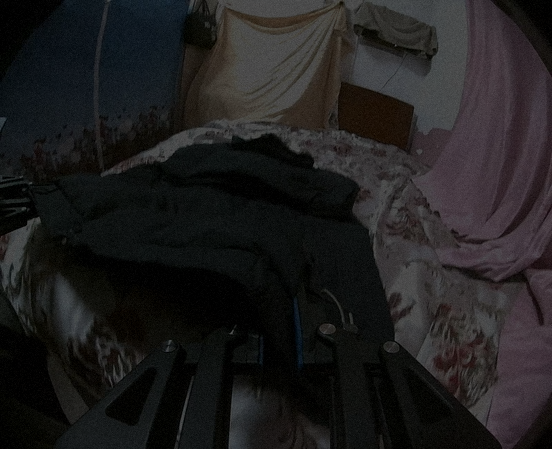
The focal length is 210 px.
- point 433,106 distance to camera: 1109 mm
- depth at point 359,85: 1467 mm
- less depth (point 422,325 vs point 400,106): point 422,325
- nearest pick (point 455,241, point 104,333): point 104,333
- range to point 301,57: 1275 mm
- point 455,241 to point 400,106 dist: 1610 mm
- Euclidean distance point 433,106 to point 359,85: 690 mm
